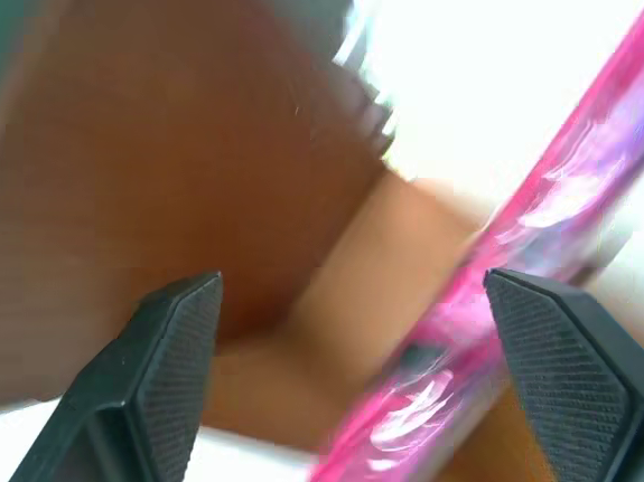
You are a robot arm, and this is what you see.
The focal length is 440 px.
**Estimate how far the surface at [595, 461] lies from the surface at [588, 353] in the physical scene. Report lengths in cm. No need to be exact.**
2 centimetres

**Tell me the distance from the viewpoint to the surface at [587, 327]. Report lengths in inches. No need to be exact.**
3 inches

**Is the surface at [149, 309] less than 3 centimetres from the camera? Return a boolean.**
false

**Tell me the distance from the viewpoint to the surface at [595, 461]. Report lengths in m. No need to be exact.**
0.07 metres

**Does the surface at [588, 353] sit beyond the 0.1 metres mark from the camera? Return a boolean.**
false

